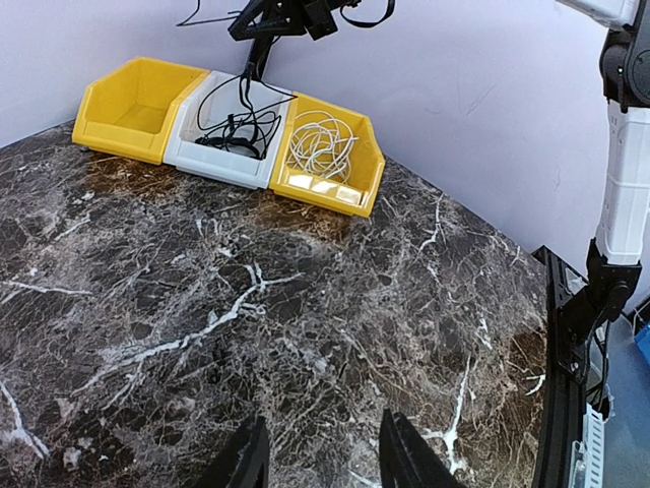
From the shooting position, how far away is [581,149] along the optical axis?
47.9 centimetres

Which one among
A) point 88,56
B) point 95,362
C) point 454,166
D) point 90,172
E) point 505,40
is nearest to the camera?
point 95,362

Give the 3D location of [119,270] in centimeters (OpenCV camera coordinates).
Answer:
(-17.0, 2.2, 26.7)

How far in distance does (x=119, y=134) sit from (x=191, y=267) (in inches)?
7.15

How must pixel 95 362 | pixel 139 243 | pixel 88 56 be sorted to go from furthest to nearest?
pixel 88 56 > pixel 139 243 > pixel 95 362

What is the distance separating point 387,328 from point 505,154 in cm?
43.8

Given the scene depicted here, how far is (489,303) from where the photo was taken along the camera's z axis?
0.40 m

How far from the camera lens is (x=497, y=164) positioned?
1.885 ft

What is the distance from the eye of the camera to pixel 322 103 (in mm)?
473

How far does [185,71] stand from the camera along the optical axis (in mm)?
430

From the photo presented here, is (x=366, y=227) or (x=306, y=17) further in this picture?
(x=366, y=227)

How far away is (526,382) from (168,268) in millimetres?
395

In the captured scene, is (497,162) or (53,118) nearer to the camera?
(53,118)

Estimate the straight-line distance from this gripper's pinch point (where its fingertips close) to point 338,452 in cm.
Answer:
16.3

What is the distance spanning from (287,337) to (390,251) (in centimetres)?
18.1

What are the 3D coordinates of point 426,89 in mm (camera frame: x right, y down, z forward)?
(200, -284, 573)

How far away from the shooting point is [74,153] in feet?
1.13

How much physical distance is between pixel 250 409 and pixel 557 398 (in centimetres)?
35.4

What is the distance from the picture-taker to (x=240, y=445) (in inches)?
2.95

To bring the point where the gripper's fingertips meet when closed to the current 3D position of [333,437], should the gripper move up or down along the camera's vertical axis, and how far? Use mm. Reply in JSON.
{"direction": "down", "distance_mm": 87}

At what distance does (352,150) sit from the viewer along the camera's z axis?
0.45 m

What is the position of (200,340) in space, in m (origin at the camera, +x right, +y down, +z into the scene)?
(-0.090, 0.073, 0.253)

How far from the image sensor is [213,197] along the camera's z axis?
1.225 ft

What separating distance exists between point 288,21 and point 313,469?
1.330ft

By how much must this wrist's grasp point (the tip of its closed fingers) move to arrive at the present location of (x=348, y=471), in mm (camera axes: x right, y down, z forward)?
(21, 108, 122)

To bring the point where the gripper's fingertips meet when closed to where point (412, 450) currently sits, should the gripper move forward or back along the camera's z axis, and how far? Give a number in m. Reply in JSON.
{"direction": "back", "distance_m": 0.022}
